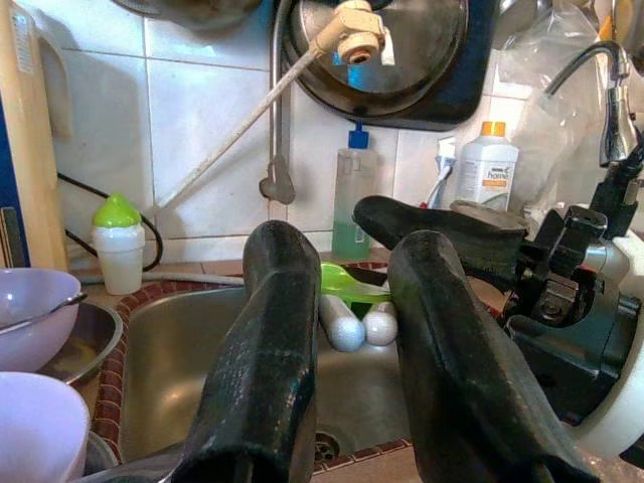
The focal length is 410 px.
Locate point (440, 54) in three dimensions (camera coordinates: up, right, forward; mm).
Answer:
(254, 160, 553)

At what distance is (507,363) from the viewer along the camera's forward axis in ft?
0.198

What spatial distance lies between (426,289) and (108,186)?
1.751ft

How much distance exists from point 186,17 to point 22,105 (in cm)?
19.7

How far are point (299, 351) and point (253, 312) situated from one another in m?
0.013

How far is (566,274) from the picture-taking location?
14.5 centimetres

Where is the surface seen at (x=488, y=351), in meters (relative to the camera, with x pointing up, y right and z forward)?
(-0.017, 0.025, 0.061)

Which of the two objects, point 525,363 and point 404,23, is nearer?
point 525,363

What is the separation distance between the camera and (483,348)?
2.43 inches

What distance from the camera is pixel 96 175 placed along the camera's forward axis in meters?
0.508

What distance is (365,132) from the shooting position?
0.602 metres

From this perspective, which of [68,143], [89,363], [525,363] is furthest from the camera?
[68,143]

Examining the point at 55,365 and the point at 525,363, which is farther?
the point at 55,365

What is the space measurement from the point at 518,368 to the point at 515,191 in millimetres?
729

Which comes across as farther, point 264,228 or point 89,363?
point 89,363

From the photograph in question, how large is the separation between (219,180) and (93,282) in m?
0.206

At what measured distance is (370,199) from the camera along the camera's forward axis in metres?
0.175

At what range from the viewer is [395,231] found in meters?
0.165

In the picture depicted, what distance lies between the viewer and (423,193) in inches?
28.30

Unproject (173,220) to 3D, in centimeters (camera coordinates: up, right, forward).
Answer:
(2.8, -20.6, 56.0)

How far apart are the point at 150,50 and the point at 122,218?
220 millimetres

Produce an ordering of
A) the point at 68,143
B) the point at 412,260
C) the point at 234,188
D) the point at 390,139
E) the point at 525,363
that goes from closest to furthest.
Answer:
the point at 525,363
the point at 412,260
the point at 68,143
the point at 234,188
the point at 390,139

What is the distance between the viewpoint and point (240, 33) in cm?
53.7
